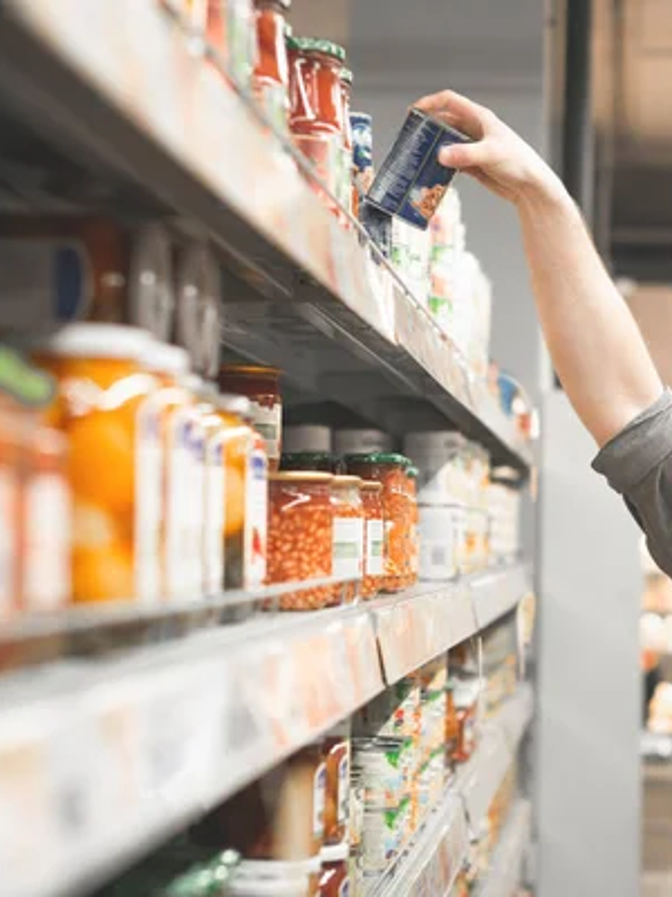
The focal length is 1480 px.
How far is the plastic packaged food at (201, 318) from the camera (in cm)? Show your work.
Edge pixels: (200, 241), (200, 375)
Physical size ~ 10.9 cm
Size in the image = 375 - 241 = 134 px
Depth = focal length * physical size / size in the image = 1480 * 10.9 / 134 = 120.4 cm
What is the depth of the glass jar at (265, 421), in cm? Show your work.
Edge pixels: (265, 365), (271, 471)
Physical size ~ 11.2 cm
Size in the image = sqrt((271 - 265)**2 + (471 - 365)**2) = 106 px
Depth = focal length * physical size / size in the image = 1480 * 11.2 / 106 = 156.4 cm
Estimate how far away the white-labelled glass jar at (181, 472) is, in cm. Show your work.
Edge pixels: (174, 347), (186, 600)
Physical size ~ 17.5 cm
Size in the image = sqrt((186 - 174)**2 + (600 - 347)**2) = 253 px
Depth = focal length * physical size / size in the image = 1480 * 17.5 / 253 = 102.4 cm
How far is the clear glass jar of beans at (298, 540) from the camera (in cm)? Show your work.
Edge pixels: (295, 470), (304, 610)
Physical size ~ 14.7 cm
Size in the image = sqrt((304 - 295)**2 + (610 - 470)**2) = 140 px
Depth = focal length * physical size / size in the image = 1480 * 14.7 / 140 = 155.4 cm
